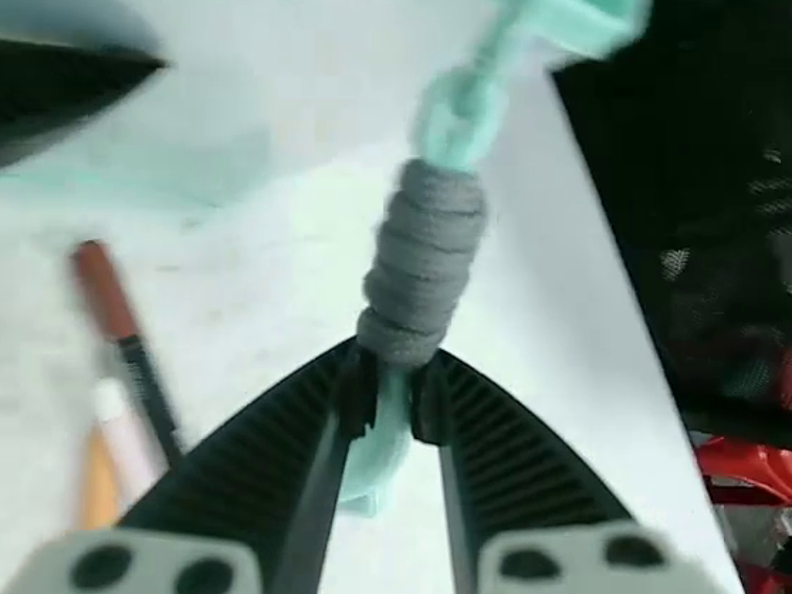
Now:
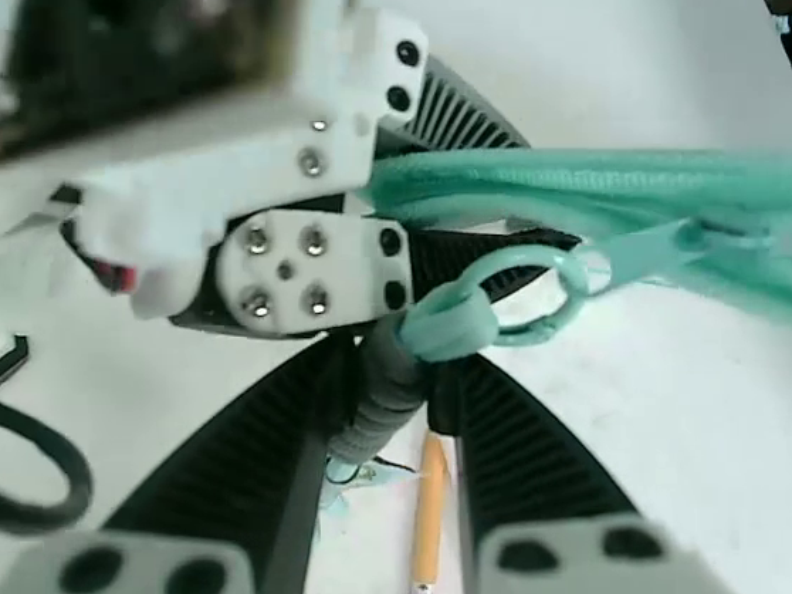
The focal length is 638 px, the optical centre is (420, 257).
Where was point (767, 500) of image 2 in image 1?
hidden
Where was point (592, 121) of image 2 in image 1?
[246, 36]
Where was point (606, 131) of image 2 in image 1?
[264, 49]
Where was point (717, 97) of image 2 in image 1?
[392, 17]
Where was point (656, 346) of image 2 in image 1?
[334, 291]
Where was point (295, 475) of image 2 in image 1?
on the gripper
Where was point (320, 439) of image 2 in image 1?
on the gripper
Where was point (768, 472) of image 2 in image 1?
hidden
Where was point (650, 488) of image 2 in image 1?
hidden
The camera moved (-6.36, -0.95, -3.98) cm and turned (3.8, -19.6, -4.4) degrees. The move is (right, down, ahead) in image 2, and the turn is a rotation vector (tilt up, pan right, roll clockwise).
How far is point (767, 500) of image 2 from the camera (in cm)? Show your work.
Same point in image 1: hidden, so can't triangulate
Depth by eye ≈ 34.5 cm
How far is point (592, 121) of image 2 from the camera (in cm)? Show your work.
Same point in image 1: (246, 36)
Lens distortion: small
Without the rotation = (246, 36) rotated by (-3.8, 19.6, 4.4) degrees = (484, 84)
Parallax in x = 484 - 592 = -108 px
Pixels from centre = 484 - 420 = 64 px
Depth = (focal length · move right - pixels from centre · move ahead) / parallax = (638 · (-6.36) - 64 · (-3.98)) / (-108) = (-4057.68 - (-254.72)) / (-108) = -3802.96 / (-108) = 35.2 cm
